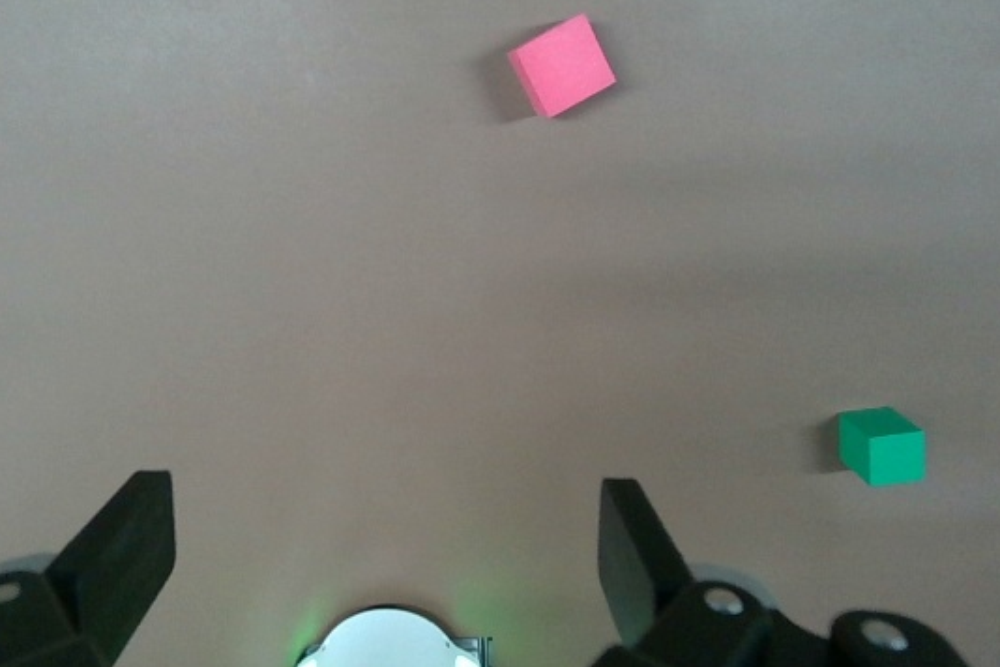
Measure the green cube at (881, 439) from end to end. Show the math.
True size ≈ 6.7 cm
Opposite edges: (878, 409), (886, 484)
Size in the image = sqrt((886 - 878)^2 + (484 - 409)^2) = 75 px
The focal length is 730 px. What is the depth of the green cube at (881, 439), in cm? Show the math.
Depth = focal length * true size / size in the image = 730 * 6.7 / 75 = 65.2 cm
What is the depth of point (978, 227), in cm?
64.9
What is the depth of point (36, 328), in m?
0.67
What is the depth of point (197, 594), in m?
0.73
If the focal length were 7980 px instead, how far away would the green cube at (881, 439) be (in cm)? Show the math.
Depth = focal length * true size / size in the image = 7980 * 6.7 / 75 = 712.9 cm
